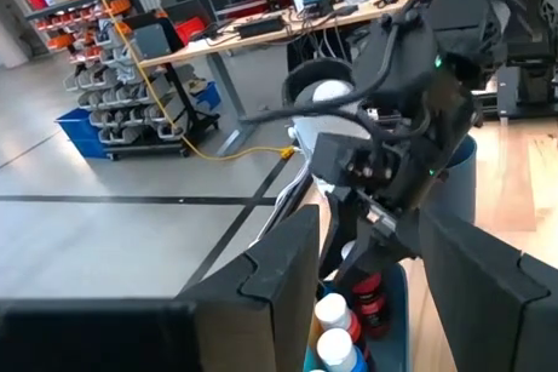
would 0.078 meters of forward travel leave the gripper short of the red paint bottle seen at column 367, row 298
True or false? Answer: True.
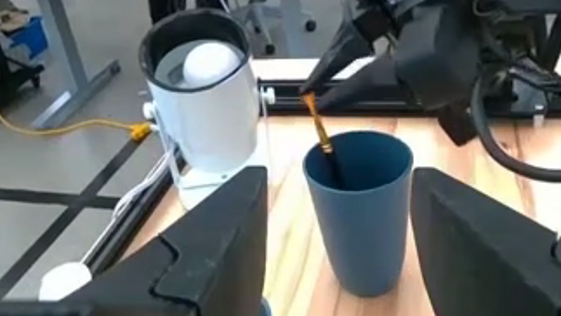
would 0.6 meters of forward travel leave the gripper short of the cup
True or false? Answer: False.
